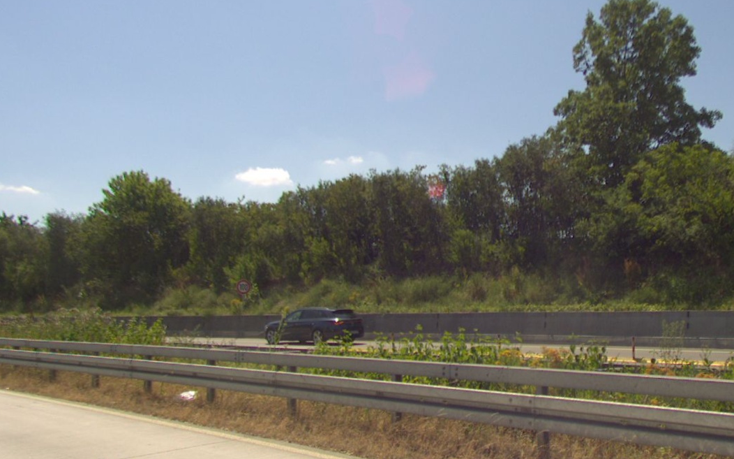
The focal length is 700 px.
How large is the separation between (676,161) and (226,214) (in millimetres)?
26771

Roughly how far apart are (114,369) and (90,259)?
1663 inches

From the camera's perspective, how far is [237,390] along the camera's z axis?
944cm

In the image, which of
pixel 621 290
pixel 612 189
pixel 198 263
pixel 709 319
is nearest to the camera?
pixel 709 319

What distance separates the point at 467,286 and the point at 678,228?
9316 mm

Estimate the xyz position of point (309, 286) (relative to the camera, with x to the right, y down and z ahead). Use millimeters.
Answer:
(-2805, 2784, 35789)

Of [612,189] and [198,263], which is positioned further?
[198,263]

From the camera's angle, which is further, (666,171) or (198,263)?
(198,263)

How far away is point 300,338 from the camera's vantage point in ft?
88.5

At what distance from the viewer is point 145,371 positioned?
11559 millimetres

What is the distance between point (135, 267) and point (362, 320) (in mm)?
25586

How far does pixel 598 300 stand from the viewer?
75.3 feet

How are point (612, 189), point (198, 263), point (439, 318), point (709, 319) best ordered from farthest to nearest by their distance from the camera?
point (198, 263) → point (439, 318) → point (612, 189) → point (709, 319)

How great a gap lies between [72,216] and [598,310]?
139 feet

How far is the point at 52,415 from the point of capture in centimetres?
1071

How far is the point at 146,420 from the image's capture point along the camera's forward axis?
9700mm

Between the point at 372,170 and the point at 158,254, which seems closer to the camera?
the point at 372,170

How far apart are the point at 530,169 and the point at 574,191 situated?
416cm

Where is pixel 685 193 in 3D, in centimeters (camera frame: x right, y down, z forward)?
(1093, -128, 2292)

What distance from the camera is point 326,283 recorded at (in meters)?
33.9

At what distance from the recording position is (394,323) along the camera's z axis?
28.2m

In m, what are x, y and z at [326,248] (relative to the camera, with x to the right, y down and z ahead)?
(-1.95, 0.97, 36.04)

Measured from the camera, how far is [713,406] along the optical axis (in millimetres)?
5519
